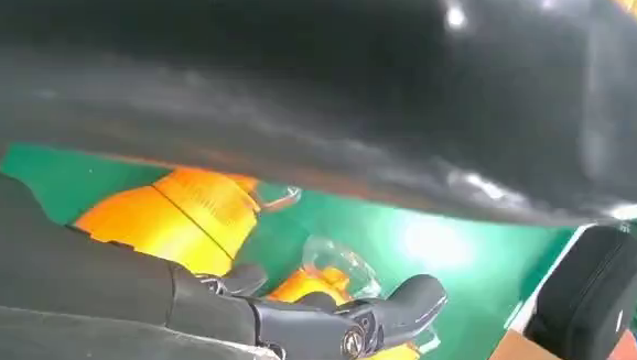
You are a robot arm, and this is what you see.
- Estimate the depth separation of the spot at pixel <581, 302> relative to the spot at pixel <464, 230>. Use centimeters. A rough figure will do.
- 24 centimeters
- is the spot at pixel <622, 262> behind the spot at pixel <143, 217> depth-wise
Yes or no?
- Yes
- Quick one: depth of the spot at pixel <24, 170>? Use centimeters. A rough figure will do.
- 22 centimeters
